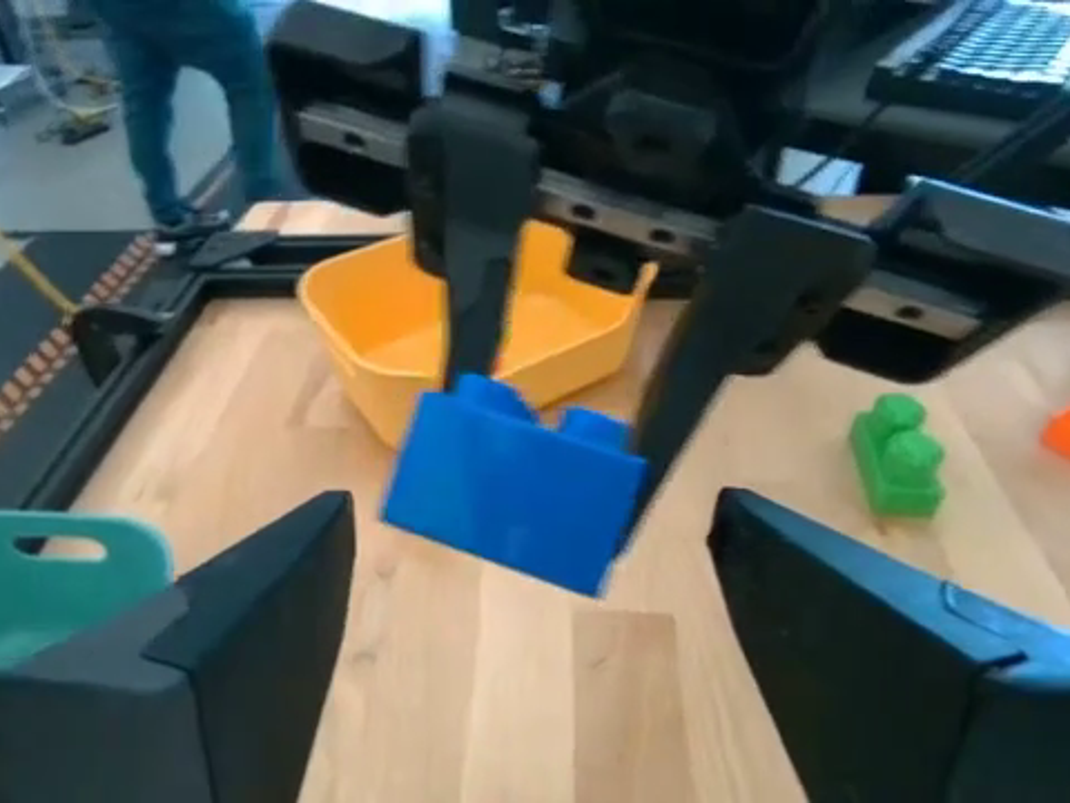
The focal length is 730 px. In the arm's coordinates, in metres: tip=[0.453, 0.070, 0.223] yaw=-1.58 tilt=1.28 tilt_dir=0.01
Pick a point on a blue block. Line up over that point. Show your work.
Blue block: pixel (511, 489)
Where the gripper would land: below the image
Error right in the image ≈ -0.003 m
Error up in the image ≈ 0.010 m
Image right, in the arm's axes = (cos(yaw), sin(yaw)) = (cos(-1.58), sin(-1.58)) = (-0.009, -1.000)
Image up, in the arm's axes = (-sin(yaw), cos(yaw)) = (1.000, -0.009)
Move = error right × image right + error up × image up = -0.003 × (-0.009, -1.000) + 0.010 × (1.000, -0.009) = (0.010, 0.003) m
New position = tip + move = (0.453, 0.070) + (0.010, 0.003) = (0.463, 0.073) m
Distance to move = √(0.010² + 0.003²) = 0.010 m
Lined up before the move (within 0.02 m)? 0.010 < 0.02, so yes
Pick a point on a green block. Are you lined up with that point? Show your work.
Green block: pixel (897, 453)
Where the gripper would land: below the image
Error right in the image ≈ 0.201 m
Error up in the image ≈ 0.211 m
Image right, in the arm's axes = (cos(yaw), sin(yaw)) = (cos(-1.58), sin(-1.58)) = (-0.009, -1.000)
Image up, in the arm's axes = (-sin(yaw), cos(yaw)) = (1.000, -0.009)
Move = error right × image right + error up × image up = 0.201 × (-0.009, -1.000) + 0.211 × (1.000, -0.009) = (0.209, -0.203) m
New position = tip + move = (0.453, 0.070) + (0.209, -0.203) = (0.662, -0.133) m
Distance to move = √(0.209² + (-0.203)²) = 0.291 m
Lined up (within 0.02 m)? 0.291 ≥ 0.02, so no
